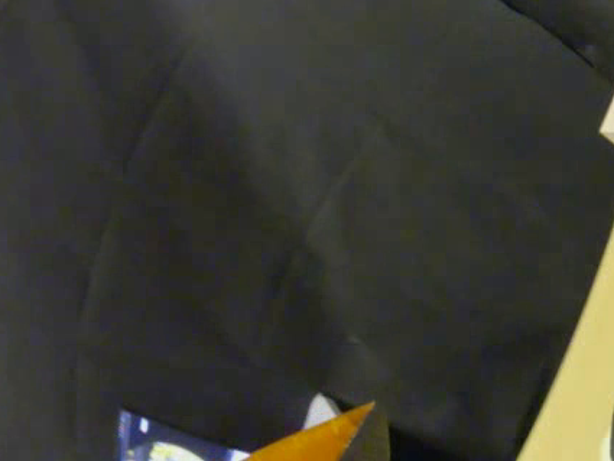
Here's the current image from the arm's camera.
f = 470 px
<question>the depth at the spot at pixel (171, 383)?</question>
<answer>75 centimeters</answer>
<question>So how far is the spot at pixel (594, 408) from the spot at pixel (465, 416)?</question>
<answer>46 centimeters</answer>
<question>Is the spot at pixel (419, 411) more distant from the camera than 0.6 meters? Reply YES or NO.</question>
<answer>YES</answer>
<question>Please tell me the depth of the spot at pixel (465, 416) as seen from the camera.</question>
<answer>79 centimeters</answer>
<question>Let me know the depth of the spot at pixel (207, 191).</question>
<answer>68 centimeters</answer>
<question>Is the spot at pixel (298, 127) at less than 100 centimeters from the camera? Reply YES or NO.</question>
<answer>YES</answer>
